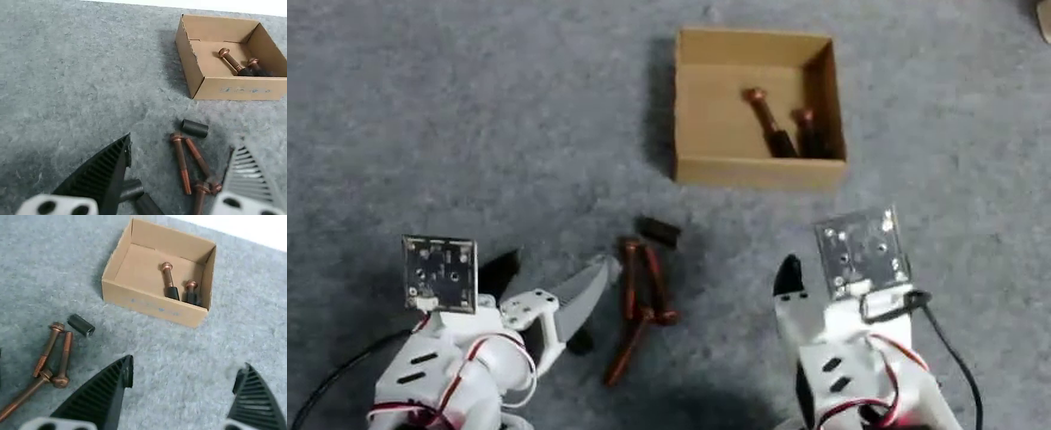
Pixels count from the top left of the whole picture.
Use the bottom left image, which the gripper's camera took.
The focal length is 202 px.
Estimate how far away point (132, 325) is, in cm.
30.6
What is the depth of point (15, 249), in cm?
34.0
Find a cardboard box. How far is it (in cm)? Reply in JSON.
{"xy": [147, 302], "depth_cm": 29.1}
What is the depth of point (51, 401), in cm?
24.2
